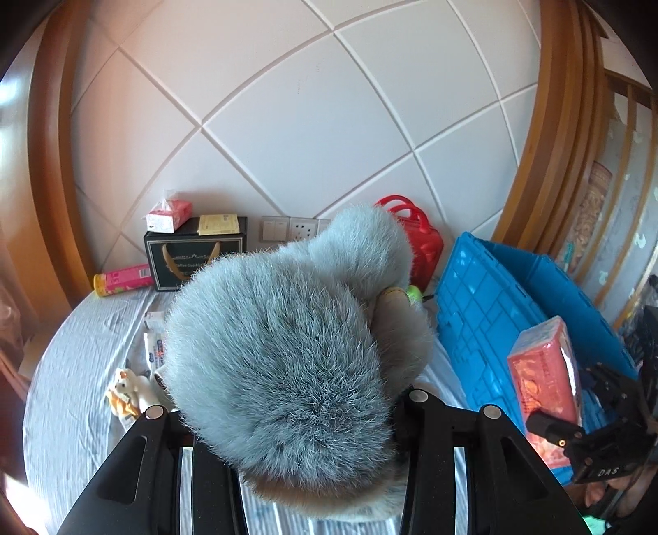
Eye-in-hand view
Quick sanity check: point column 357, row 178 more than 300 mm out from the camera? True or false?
True
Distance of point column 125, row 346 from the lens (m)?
0.46
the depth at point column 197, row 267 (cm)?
61
